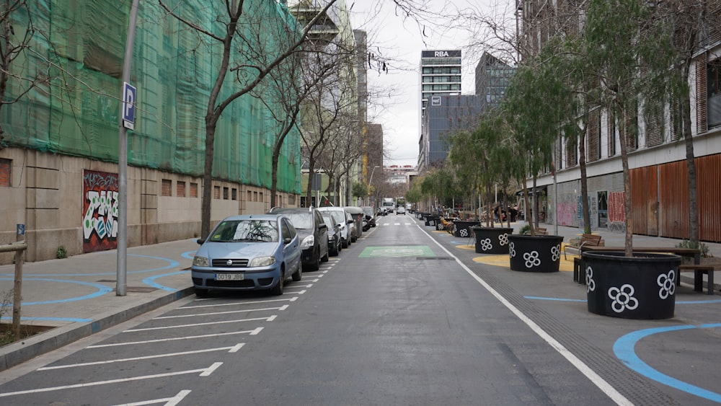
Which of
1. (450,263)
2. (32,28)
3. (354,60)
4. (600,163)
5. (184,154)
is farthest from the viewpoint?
(600,163)

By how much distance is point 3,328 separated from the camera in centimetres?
661

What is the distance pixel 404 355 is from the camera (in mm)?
5980

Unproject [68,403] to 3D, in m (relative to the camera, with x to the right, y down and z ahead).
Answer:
(-2.46, 1.68, 4.59)

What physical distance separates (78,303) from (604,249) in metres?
9.40

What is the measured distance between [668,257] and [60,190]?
15.6 m

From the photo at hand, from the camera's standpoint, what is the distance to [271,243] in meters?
10.8

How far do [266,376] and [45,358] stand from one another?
9.07 feet

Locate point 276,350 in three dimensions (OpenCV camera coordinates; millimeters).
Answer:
(-959, 1687, 6230)

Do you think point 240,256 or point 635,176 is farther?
point 635,176

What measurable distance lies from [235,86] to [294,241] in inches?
824

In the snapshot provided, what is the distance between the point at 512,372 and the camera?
5.34 metres

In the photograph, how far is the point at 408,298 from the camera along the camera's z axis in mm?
9930

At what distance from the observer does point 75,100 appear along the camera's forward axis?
1642cm

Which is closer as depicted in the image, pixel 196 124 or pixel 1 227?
pixel 1 227

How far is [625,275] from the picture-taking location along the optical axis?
8055mm

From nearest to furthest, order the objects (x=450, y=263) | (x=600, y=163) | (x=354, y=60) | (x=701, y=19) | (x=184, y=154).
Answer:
(x=701, y=19) → (x=450, y=263) → (x=354, y=60) → (x=184, y=154) → (x=600, y=163)

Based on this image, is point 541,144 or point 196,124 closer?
point 541,144

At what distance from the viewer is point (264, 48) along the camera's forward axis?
75.7 ft

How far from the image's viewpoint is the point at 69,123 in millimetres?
16297

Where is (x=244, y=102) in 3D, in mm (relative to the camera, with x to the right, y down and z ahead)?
(-7240, -6270, 34156)

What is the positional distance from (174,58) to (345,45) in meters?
9.30

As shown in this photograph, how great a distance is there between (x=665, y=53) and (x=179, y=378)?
9052mm
